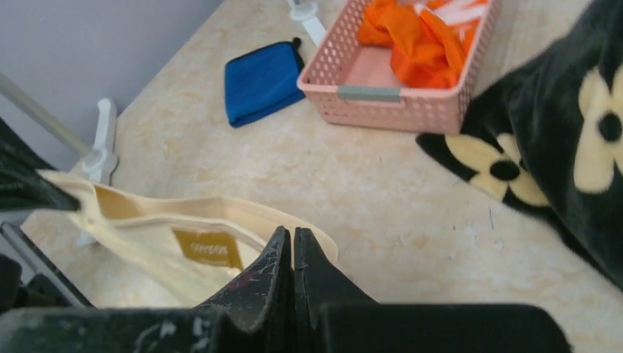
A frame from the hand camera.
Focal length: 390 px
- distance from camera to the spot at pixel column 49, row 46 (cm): 71.1
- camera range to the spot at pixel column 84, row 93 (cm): 78.4
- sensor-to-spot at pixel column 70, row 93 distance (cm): 76.4
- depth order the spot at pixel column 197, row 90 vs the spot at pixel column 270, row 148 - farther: spot at pixel column 197, row 90
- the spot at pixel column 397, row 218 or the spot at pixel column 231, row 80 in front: spot at pixel column 397, row 218
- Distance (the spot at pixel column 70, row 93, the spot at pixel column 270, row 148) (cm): 46.7
